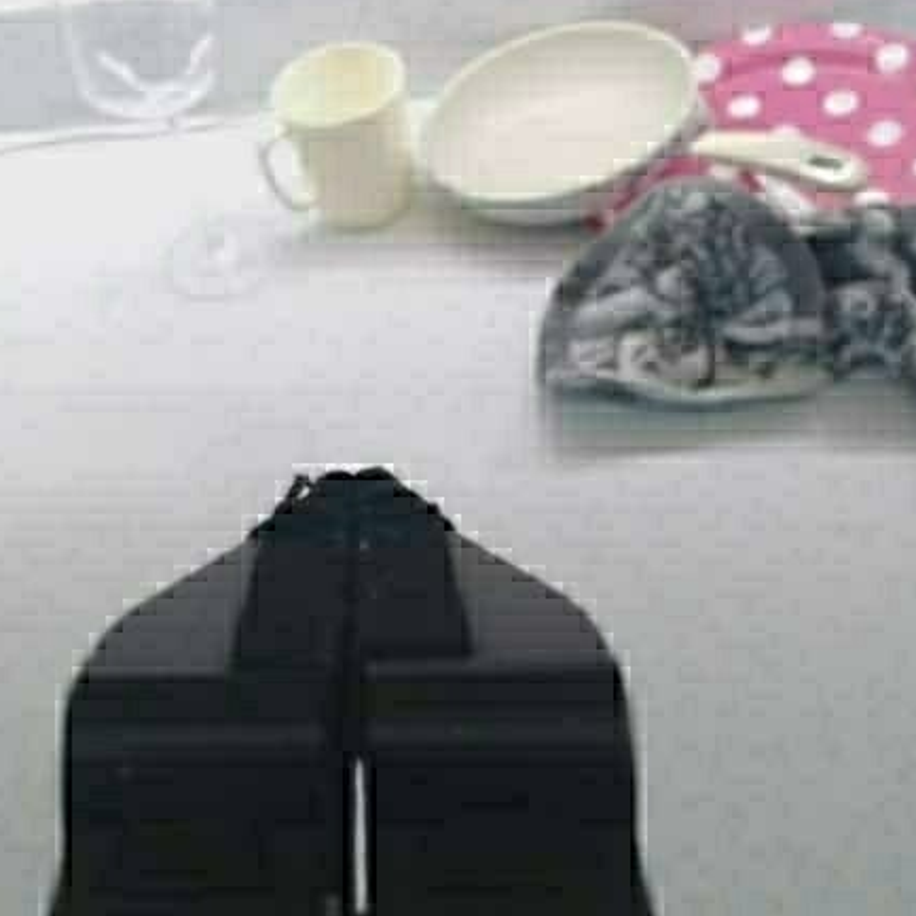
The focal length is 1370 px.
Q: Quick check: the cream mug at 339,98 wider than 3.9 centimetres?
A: Yes.
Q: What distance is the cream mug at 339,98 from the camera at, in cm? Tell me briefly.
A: Somewhere near 74.8 centimetres.
